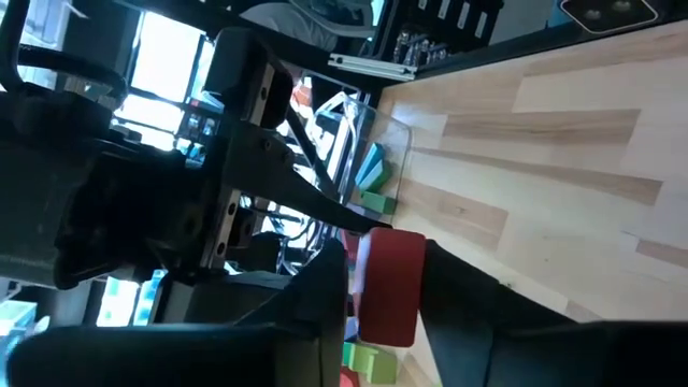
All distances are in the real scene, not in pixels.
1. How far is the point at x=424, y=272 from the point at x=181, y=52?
About 424.1 cm apart.
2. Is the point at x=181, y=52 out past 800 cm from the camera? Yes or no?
No.
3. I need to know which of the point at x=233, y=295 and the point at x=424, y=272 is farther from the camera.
The point at x=233, y=295 is more distant.
